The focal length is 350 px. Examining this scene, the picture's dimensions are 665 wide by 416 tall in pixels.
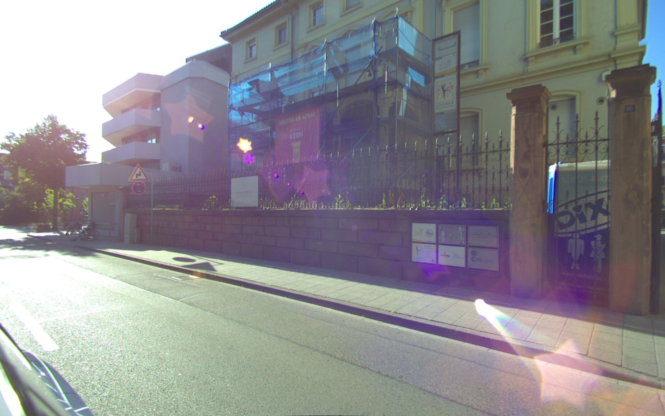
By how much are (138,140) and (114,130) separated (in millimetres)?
2066

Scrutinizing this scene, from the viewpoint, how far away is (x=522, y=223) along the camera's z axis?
5788 millimetres

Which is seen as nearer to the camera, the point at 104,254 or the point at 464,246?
the point at 464,246

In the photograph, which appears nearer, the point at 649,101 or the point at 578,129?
the point at 649,101

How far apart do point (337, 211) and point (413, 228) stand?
2.07m

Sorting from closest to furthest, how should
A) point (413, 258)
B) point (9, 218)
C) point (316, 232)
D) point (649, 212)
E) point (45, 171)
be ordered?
point (649, 212) → point (413, 258) → point (316, 232) → point (45, 171) → point (9, 218)

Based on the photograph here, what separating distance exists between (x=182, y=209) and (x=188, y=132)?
1460cm

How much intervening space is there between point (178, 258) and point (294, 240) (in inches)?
160

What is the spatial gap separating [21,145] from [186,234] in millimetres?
26051

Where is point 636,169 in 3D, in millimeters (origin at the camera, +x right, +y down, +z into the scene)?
(4376, -513, 4891)

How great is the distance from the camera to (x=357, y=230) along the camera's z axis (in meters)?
8.19

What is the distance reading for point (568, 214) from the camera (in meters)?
5.89

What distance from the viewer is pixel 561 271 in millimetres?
5903

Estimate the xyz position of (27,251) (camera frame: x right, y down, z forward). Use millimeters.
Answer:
(-11953, 1737, 13782)

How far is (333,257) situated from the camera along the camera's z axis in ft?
28.4

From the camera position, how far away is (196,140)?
26643 millimetres

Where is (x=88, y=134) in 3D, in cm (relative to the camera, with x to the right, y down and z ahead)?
(-2244, -657, 3242)

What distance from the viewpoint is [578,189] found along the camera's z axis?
5.81 m

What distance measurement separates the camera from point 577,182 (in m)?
5.82

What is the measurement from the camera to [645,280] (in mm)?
4821

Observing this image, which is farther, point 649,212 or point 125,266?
point 125,266

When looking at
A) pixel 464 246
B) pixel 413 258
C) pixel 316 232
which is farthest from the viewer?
pixel 316 232

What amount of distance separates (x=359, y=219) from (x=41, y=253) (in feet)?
41.5
